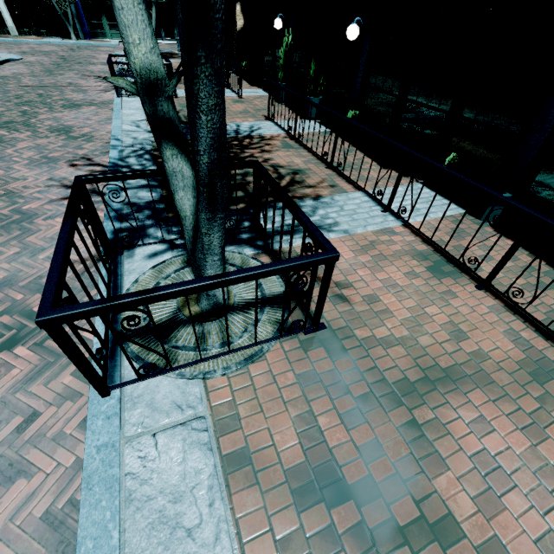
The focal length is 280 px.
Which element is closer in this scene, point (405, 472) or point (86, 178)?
point (405, 472)

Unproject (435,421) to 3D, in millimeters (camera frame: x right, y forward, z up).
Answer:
(1341, 2338, -1224)

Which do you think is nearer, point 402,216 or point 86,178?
point 86,178

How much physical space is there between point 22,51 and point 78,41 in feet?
24.7

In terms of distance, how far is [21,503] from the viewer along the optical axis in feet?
6.23

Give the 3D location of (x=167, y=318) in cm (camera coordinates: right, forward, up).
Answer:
(-115, 292, -43)

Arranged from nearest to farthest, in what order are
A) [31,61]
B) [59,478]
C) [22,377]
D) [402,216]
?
1. [59,478]
2. [22,377]
3. [402,216]
4. [31,61]

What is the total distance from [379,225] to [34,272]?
16.2 feet

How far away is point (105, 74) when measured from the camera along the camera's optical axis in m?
13.8

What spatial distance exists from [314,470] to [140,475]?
1232mm

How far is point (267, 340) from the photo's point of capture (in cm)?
271

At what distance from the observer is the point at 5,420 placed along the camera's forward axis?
226cm

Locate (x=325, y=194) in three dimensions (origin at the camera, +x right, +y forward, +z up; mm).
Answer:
(919, 5301, 1582)

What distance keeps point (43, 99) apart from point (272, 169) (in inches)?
378

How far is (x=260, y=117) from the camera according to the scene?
29.9ft

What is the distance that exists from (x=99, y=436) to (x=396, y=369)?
2.58m

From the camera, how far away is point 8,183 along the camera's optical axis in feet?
16.9

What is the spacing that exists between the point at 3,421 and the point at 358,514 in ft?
9.31

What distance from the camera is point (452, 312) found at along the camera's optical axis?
327 centimetres

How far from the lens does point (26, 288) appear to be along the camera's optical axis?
330 cm

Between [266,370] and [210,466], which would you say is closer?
[210,466]

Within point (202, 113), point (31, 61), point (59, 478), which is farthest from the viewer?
point (31, 61)

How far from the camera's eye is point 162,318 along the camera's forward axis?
114 inches
